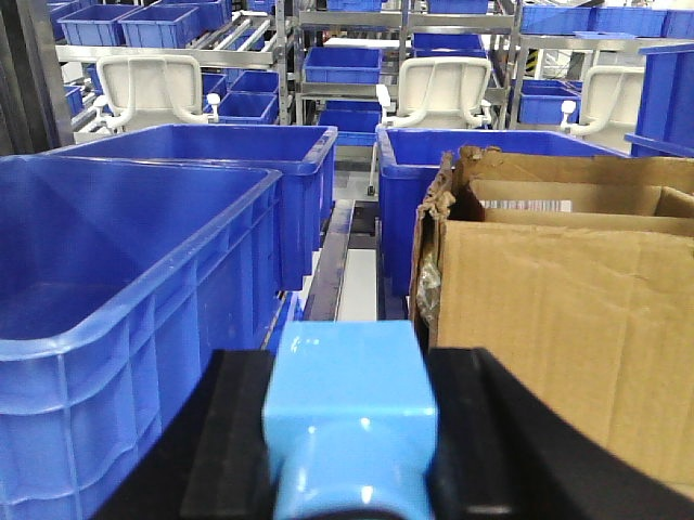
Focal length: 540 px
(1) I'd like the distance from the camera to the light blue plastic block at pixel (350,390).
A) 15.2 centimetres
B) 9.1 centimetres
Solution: B)
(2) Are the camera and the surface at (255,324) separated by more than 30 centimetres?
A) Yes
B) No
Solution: A)
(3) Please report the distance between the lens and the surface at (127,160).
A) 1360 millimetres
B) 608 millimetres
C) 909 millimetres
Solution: B)
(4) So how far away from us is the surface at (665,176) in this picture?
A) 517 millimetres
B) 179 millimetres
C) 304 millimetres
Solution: A)
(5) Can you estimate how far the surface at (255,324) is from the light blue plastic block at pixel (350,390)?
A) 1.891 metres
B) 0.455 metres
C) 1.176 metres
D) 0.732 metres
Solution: B)
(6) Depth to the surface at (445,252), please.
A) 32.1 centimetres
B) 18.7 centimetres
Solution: A)
